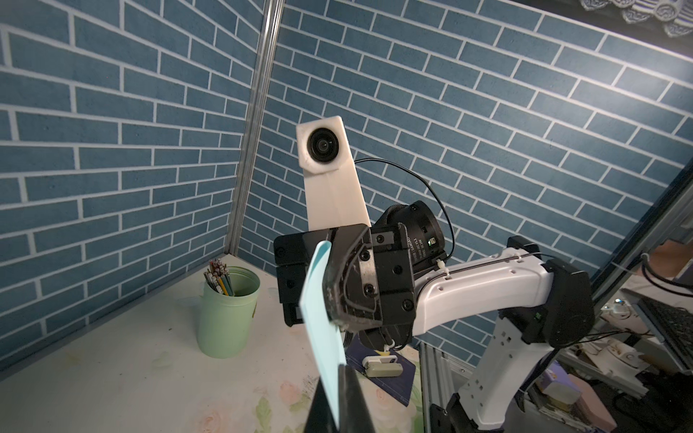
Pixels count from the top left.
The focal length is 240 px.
[request] I need the actual distance from pixel 464,145 to pixel 87,302, not the on-screen one. Tell me briefly.
[reply] About 88.8 cm.
[request] Find the distance between pixel 535,144 and the camera. Tell me briefly.
[reply] About 56.3 cm.
[request] Going by depth from the camera, is pixel 87,302 the nearer one relative to pixel 61,71? True or false?
[reply] False
[request] Work out how far pixel 464,145 is from the camera's viewpoint. Tell me briefly.
[reply] About 60.2 cm from the camera.
[request] Which is closest to the camera between pixel 151,374 and pixel 253,15? Tell me briefly.
[reply] Pixel 151,374, it seems.
